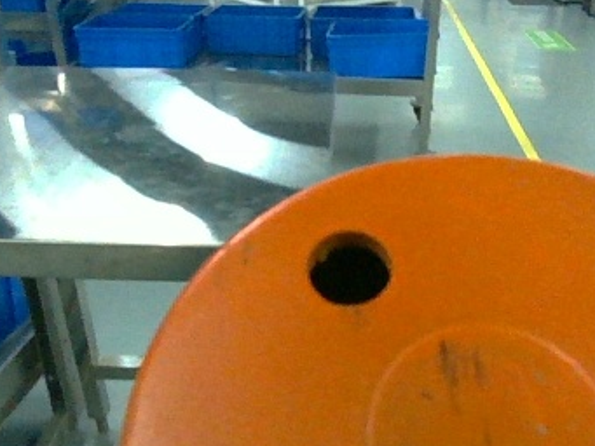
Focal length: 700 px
Give a pixel on an orange cap, and its distance along the optical axis in inches. Not visible? Then just say "n/a".
Answer: (x=499, y=445), 2.7 in
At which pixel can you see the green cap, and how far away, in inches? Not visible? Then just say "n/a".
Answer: n/a
How far is the surface at (x=191, y=152) beyond the surface at (x=452, y=425) as seen from the camera? (in inches)
Answer: 30.0 in
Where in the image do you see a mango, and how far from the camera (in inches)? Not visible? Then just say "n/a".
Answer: n/a
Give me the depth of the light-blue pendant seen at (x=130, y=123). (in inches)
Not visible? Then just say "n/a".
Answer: n/a
